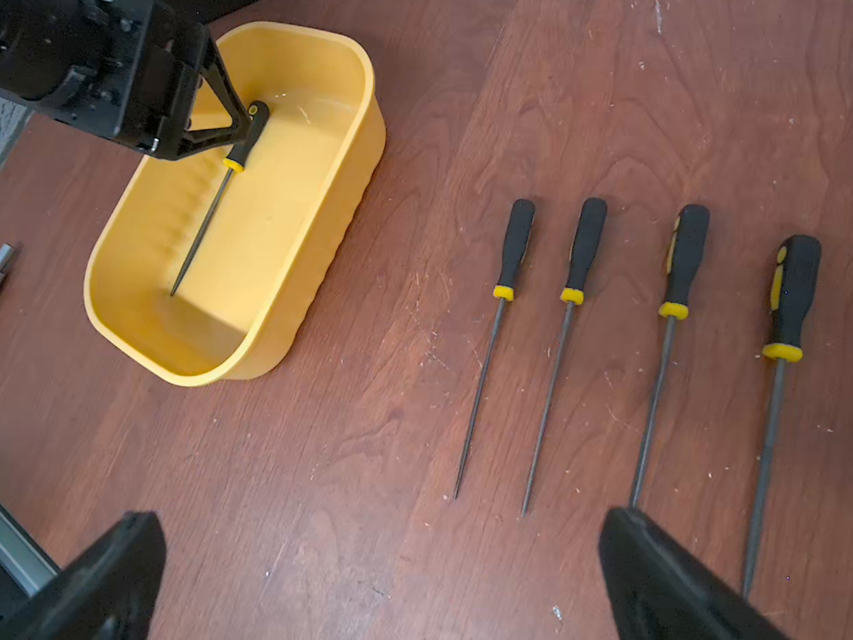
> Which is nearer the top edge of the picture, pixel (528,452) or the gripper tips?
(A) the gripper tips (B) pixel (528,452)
B
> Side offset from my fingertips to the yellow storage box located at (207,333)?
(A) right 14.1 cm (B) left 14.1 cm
B
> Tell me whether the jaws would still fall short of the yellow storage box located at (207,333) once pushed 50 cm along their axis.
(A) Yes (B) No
B
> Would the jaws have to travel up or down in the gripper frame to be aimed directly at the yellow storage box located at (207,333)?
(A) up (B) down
B
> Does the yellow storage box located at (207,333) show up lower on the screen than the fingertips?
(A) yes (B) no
B
